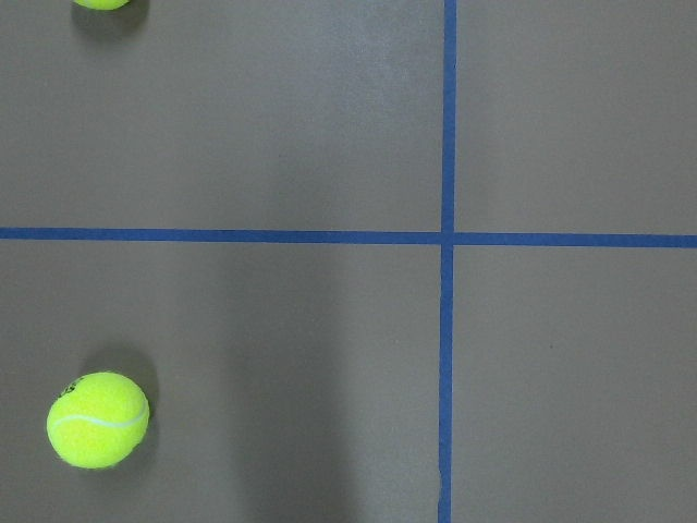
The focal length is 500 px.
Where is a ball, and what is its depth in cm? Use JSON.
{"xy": [98, 418], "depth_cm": 34.8}
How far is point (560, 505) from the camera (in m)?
0.39
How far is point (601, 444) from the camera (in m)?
0.39
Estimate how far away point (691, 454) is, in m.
0.39
